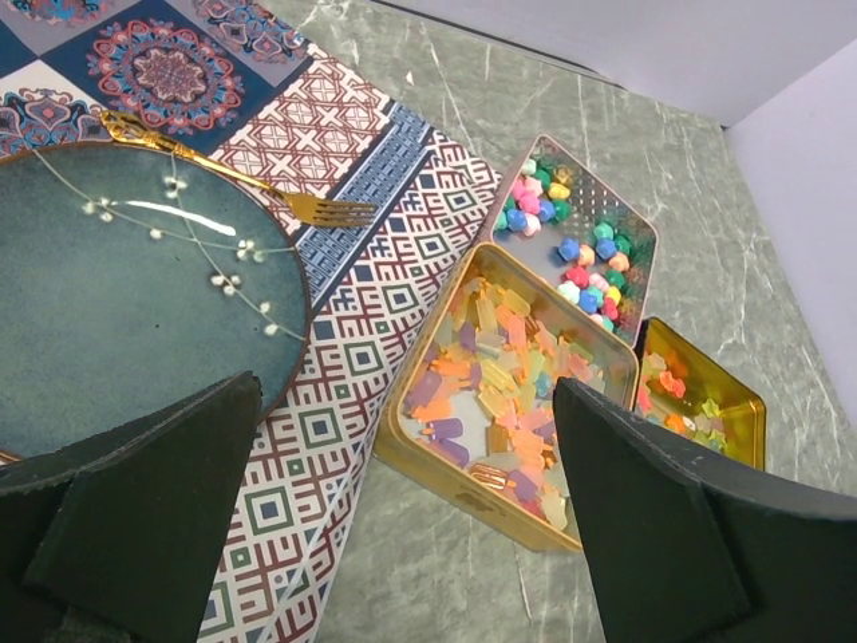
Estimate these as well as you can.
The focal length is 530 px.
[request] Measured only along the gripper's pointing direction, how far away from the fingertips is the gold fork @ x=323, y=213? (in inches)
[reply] 9.9 in
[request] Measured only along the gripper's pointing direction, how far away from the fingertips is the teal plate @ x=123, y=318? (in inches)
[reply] 4.7 in
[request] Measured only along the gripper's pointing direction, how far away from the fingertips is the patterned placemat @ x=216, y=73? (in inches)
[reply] 13.5 in
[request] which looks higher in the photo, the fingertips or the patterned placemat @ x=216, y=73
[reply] the patterned placemat @ x=216, y=73
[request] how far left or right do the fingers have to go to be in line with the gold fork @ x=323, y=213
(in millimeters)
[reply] 80 mm to the left
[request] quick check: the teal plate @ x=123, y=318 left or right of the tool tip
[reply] left
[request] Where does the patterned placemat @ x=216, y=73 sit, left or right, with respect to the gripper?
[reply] left
